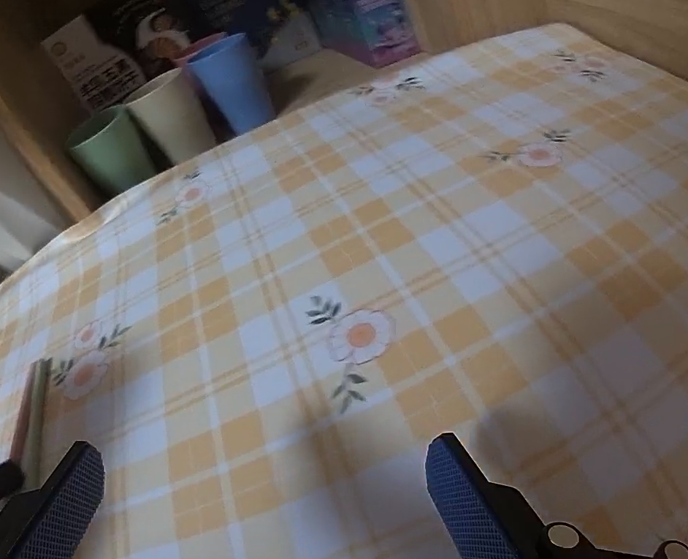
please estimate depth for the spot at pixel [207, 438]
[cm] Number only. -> 18.8
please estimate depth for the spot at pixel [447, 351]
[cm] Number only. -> 18.5
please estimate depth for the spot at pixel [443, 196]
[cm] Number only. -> 25.9
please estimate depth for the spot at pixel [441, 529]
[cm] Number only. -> 13.4
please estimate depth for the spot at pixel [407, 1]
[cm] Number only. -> 44.9
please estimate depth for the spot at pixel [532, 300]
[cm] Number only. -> 18.9
